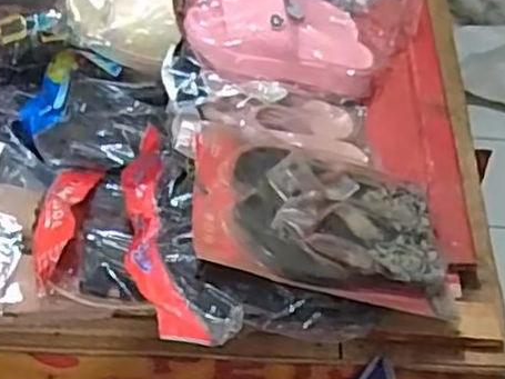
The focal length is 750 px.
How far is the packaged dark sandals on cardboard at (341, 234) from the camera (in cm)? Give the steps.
Edges: (193, 188), (447, 261)
Actual size: about 27.9 cm
Size in the image = sqrt((447 - 193)^2 + (261 - 188)^2) = 264 px
Depth = focal length * actual size / size in the image = 750 * 27.9 / 264 = 79.3 cm
